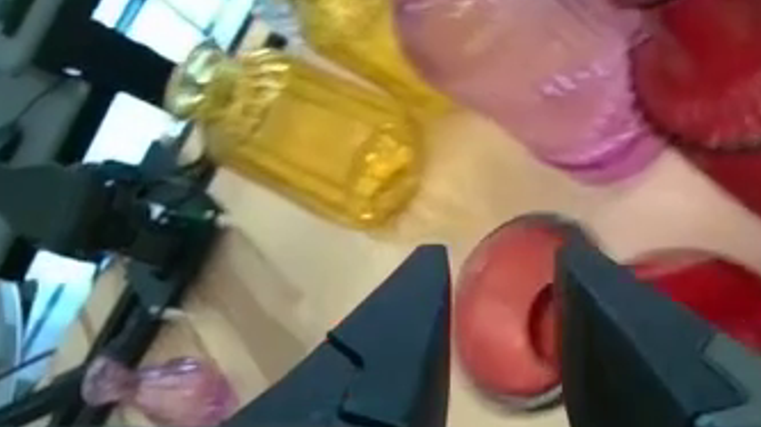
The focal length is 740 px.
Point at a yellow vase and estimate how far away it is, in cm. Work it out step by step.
Pixel: (307, 131)
Opposite edges: (180, 68), (417, 187)
Size in pixels = √((417 − 180)² + (187 − 68)²) = 265 px
Actual size ≈ 11.7 cm
Distance from the camera = focal length × actual size / size in pixels = 740 × 11.7 / 265 = 32.7 cm
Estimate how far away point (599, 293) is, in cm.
8.6
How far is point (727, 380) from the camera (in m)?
0.066
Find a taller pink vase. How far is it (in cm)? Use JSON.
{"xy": [510, 23], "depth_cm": 21.5}
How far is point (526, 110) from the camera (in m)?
0.240
